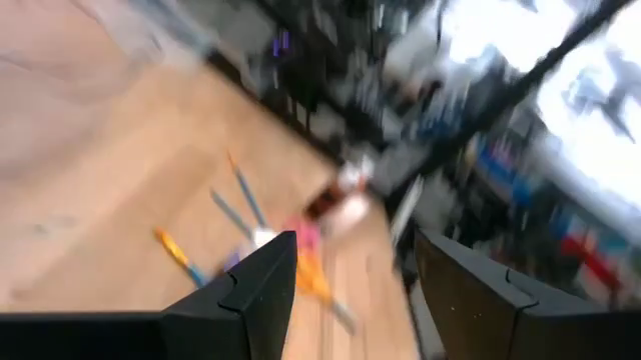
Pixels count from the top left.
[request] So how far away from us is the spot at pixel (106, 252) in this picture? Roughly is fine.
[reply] 24 cm
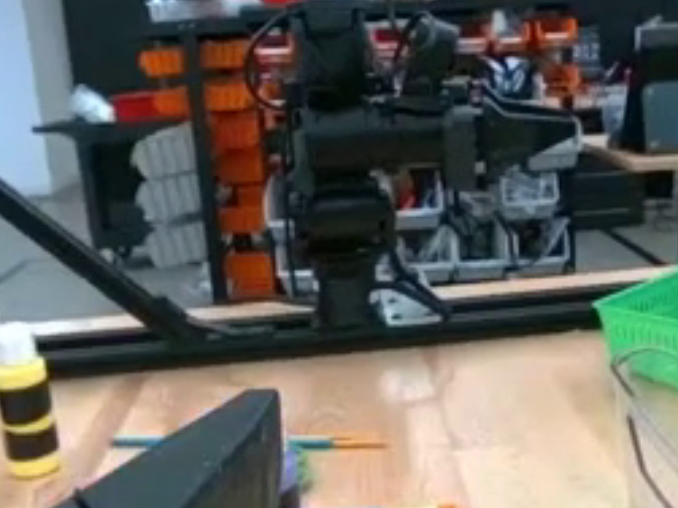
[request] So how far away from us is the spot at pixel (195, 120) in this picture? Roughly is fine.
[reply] 271 cm
